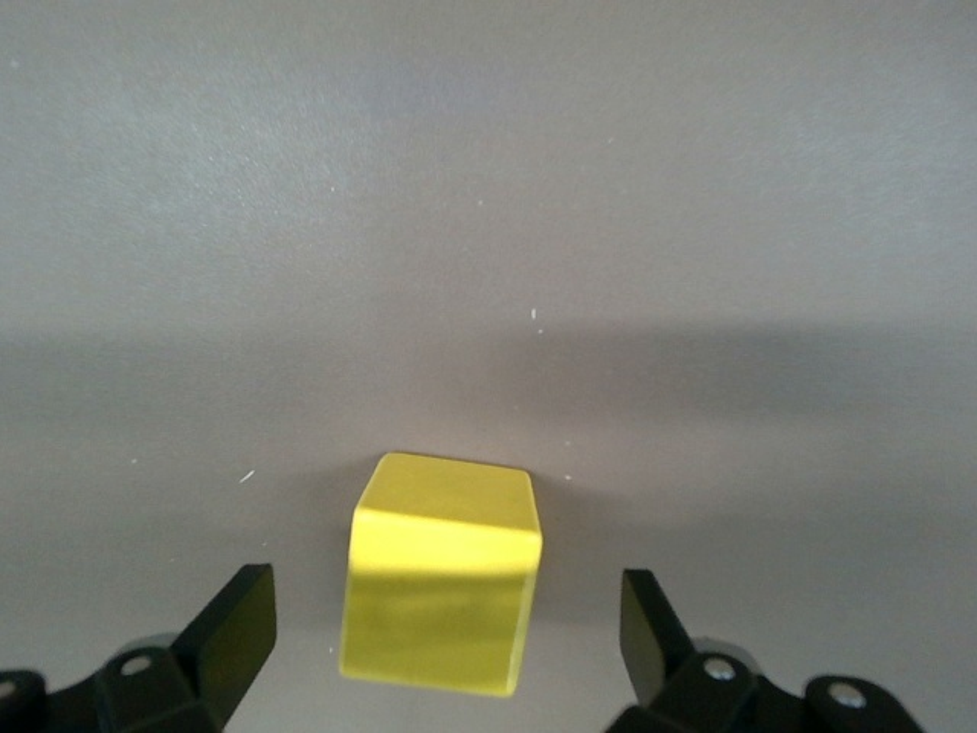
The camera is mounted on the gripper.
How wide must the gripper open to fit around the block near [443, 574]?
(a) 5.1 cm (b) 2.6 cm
a
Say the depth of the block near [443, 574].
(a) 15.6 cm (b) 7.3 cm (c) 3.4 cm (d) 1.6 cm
a
